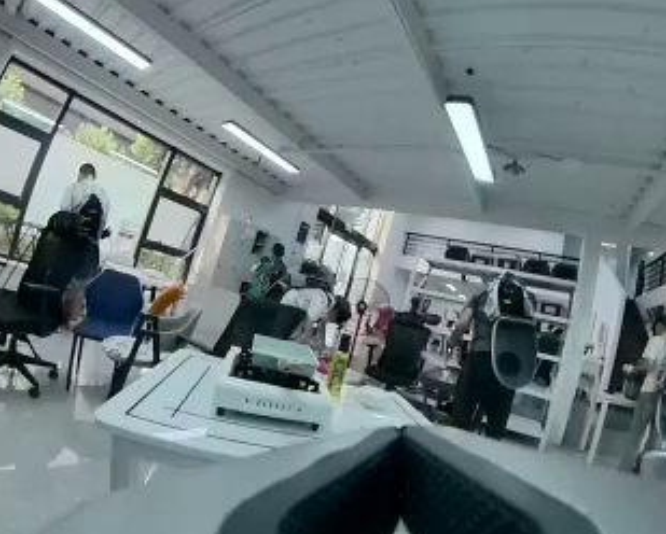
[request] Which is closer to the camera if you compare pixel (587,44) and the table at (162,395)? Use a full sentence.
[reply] In this photo, of pixel (587,44) and the table at (162,395), the one closer to the camera is the table at (162,395).
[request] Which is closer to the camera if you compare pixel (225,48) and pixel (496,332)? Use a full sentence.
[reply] In this photo, of pixel (225,48) and pixel (496,332), the one closer to the camera is pixel (496,332).
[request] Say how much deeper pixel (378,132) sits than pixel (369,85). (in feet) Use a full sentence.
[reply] Along the optical axis, pixel (378,132) lies beyond pixel (369,85) by 2.4 ft.
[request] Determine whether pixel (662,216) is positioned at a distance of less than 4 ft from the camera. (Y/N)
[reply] N
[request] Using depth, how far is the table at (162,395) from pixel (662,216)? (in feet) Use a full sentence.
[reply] The table at (162,395) and pixel (662,216) are 14.4 ft apart.
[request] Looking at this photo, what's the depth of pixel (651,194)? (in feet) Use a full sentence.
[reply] Pixel (651,194) lies at roughly 7.1 ft from the camera.
